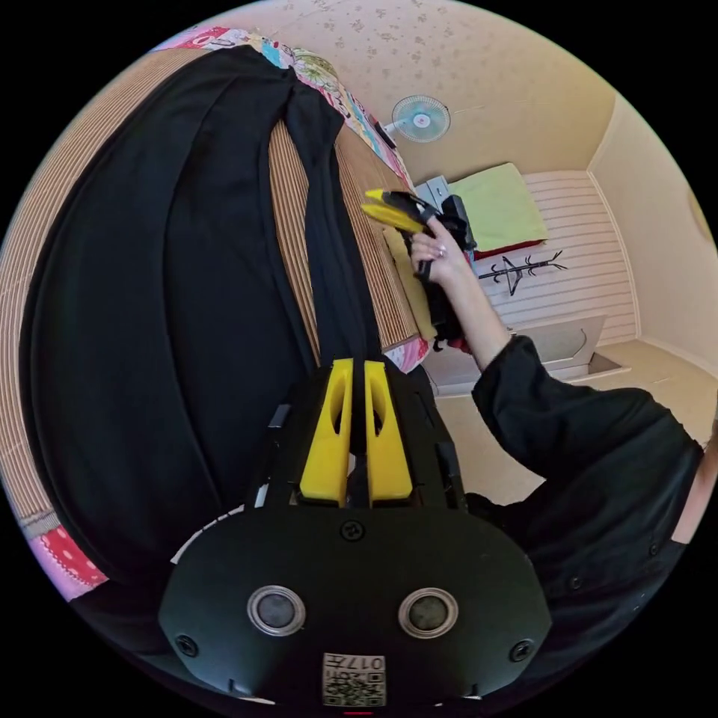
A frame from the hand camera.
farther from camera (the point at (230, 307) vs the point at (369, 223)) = The point at (369, 223)
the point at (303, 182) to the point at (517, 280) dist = 256 centimeters
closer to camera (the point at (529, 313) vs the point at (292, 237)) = The point at (292, 237)
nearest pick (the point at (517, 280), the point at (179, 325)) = The point at (179, 325)
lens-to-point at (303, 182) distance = 27 centimeters
